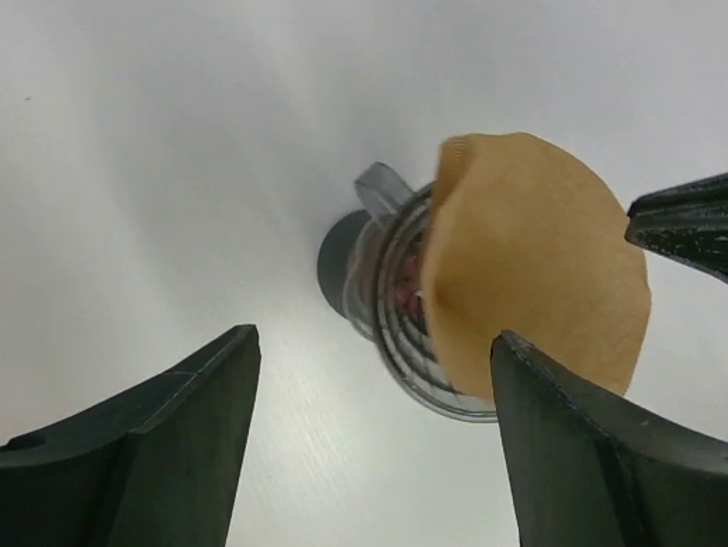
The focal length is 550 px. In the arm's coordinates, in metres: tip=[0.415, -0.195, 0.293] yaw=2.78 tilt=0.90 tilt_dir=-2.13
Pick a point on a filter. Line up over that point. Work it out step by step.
Filter: at (537, 266)
Going straight down, the gripper lands at: (290, 301)
Gap right in the image ≈ 0.086 m
Gap up in the image ≈ 0.023 m
Image right, in the arm's axes = (cos(yaw), sin(yaw)) = (cos(2.78), sin(2.78)) = (-0.935, 0.354)
Image up, in the arm's axes = (-sin(yaw), cos(yaw)) = (-0.354, -0.935)
Move = gap right × image right + gap up × image up = 0.086 × (-0.935, 0.354) + 0.023 × (-0.354, -0.935) = (-0.089, 0.009) m
Target = tip + move = (0.415, -0.195) + (-0.089, 0.009) = (0.326, -0.186) m
Length of the move = √((-0.089)² + 0.009²) = 0.089 m
Already lined up (within 0.02 m)? 0.089 ≥ 0.02, so no
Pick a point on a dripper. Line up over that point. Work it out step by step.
Dripper: at (397, 308)
Going straight down, the gripper lands at: (290, 301)
Gap right in the image ≈ 0.027 m
Gap up in the image ≈ 0.006 m
Image right, in the arm's axes = (cos(yaw), sin(yaw)) = (cos(2.78), sin(2.78)) = (-0.935, 0.354)
Image up, in the arm's axes = (-sin(yaw), cos(yaw)) = (-0.354, -0.935)
Move = gap right × image right + gap up × image up = 0.027 × (-0.935, 0.354) + 0.006 × (-0.354, -0.935) = (-0.027, 0.004) m
Target = tip + move = (0.415, -0.195) + (-0.027, 0.004) = (0.388, -0.191) m
Length of the move = √((-0.027)² + 0.004²) = 0.027 m
Already lined up (within 0.02 m)? 0.027 ≥ 0.02, so no
